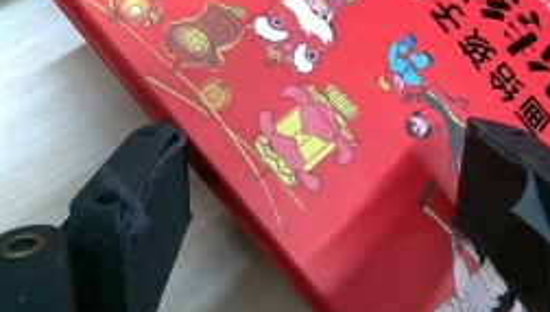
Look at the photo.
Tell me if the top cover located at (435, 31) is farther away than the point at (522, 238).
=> Yep.
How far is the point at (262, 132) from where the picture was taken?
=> About 8.8cm from the camera.
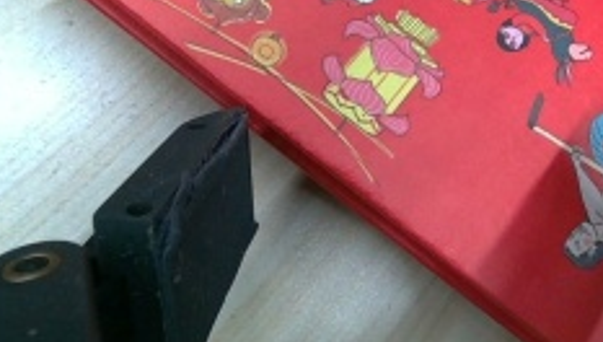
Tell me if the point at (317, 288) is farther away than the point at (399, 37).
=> Yep.
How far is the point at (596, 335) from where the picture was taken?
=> About 8.4cm from the camera.
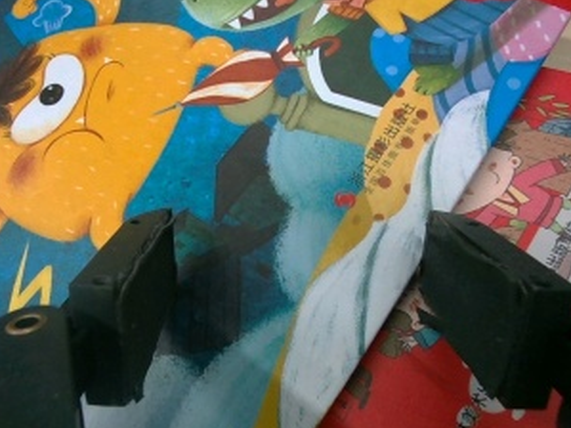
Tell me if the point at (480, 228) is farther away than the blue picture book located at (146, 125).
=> Nope.
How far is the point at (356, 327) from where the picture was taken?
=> About 9.4cm from the camera.
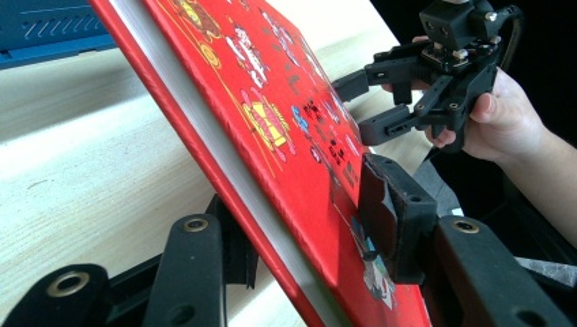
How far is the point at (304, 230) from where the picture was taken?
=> About 7.0cm from the camera.
